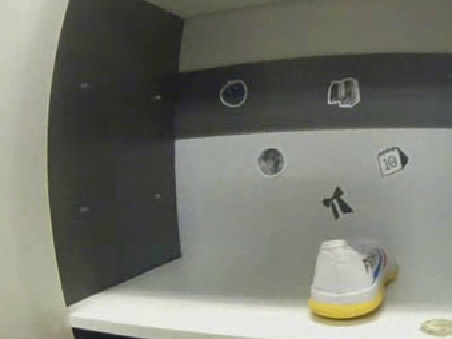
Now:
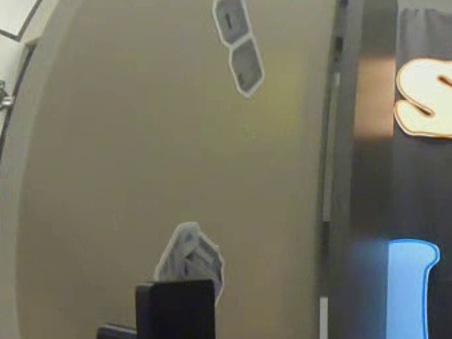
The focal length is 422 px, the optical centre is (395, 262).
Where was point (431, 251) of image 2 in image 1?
out of view
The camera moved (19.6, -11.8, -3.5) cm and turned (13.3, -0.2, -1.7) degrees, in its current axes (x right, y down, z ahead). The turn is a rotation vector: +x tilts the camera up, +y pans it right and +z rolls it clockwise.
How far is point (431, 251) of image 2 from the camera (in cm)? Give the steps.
Same point in image 1: out of view, so can't triangulate
Depth ≈ 74.1 cm
